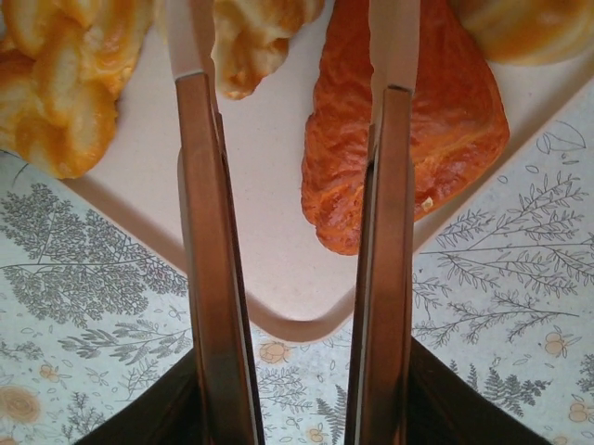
range to the spot at pixel x=30, y=90 = 0.181 m.
range delta the spot at pixel x=476, y=340 minus the croissant at x=455, y=130 = 0.086 m.
deeper object, the braided roll at x=65, y=88 vs the spot at pixel x=355, y=92 = The braided roll at x=65, y=88.
the spot at pixel x=355, y=92–the braided roll at x=65, y=88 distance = 0.144 m.
range the croissant at x=455, y=130 to the spot at pixel x=75, y=105 = 0.185 m.
the spot at pixel x=30, y=202 observed depth = 0.236 m.
sensor-to-spot at pixel x=131, y=70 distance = 0.190 m.
which nearer the spot at pixel x=75, y=105 or the spot at pixel x=145, y=184 = The spot at pixel x=75, y=105.
